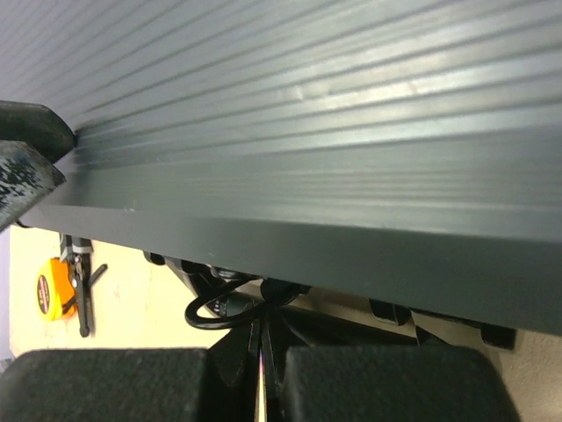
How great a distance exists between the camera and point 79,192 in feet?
0.35

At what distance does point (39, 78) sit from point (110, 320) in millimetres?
238

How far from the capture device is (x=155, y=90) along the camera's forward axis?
3.04 inches

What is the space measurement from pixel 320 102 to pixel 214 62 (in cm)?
2.4

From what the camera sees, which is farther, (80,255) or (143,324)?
(80,255)

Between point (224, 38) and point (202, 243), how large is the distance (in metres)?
0.04

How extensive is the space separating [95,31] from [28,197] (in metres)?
0.05

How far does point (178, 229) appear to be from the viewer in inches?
3.03

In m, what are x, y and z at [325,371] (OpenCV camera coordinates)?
(0.004, 0.014, 0.033)

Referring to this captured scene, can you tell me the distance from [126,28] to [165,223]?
46mm

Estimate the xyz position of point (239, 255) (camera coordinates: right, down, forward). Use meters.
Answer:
(-0.007, 0.008, 0.067)

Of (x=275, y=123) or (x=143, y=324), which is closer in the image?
(x=275, y=123)

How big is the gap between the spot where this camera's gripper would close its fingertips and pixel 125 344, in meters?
0.20

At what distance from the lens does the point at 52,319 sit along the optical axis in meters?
0.36

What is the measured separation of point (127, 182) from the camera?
0.286 feet

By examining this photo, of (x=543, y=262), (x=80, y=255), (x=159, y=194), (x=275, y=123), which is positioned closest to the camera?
(x=543, y=262)

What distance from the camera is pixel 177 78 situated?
0.234 feet

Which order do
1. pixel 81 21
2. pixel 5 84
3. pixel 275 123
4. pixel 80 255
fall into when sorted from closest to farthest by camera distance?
pixel 275 123
pixel 81 21
pixel 5 84
pixel 80 255

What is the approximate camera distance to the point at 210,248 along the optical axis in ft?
0.24

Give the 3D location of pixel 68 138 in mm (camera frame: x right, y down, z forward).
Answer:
(-63, -21, 110)

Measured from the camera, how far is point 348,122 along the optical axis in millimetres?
46

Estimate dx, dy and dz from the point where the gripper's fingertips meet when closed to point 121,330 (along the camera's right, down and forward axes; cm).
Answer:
(-12.2, 5.9, 15.7)

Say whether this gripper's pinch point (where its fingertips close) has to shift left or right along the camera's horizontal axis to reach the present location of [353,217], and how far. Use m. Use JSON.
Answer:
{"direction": "right", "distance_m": 0.016}

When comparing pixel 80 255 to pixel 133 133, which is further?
pixel 80 255

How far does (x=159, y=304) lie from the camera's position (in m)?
0.26

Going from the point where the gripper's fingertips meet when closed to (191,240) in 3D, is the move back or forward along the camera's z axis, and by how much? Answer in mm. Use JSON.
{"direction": "back", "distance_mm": 70}

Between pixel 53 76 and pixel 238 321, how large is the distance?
100mm
